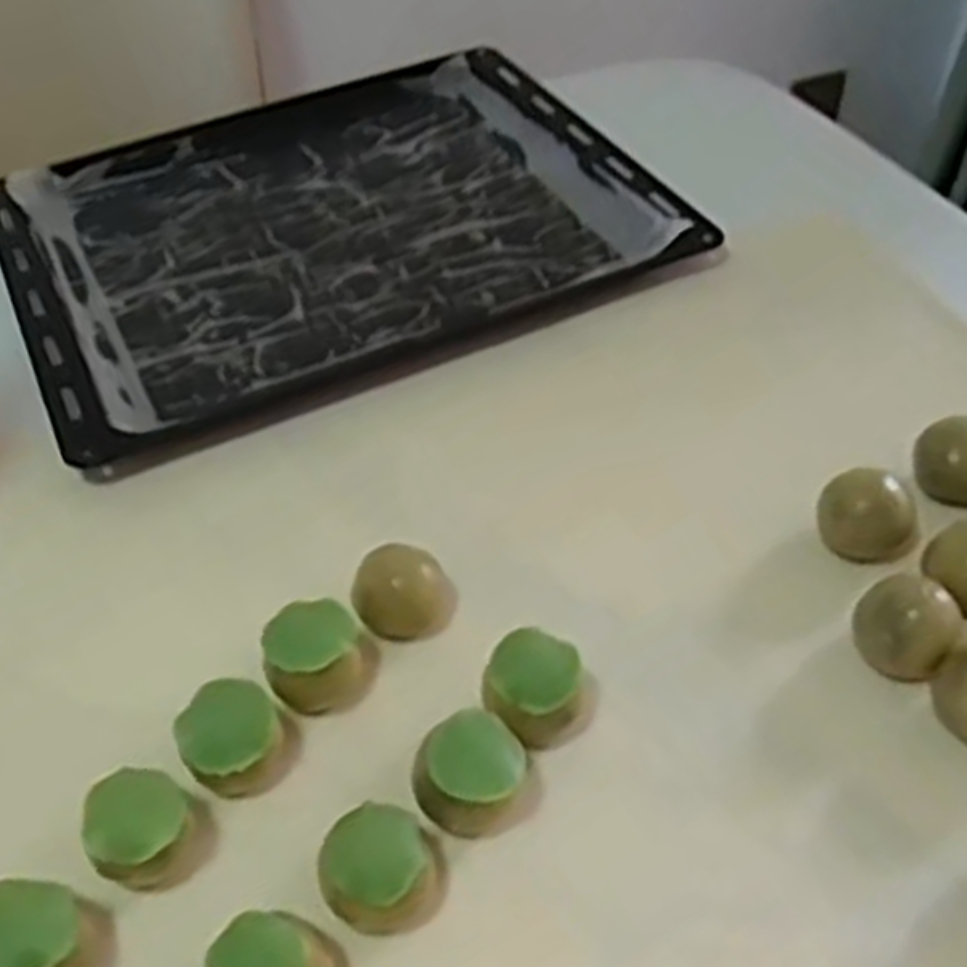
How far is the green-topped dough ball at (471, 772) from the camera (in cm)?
45.0
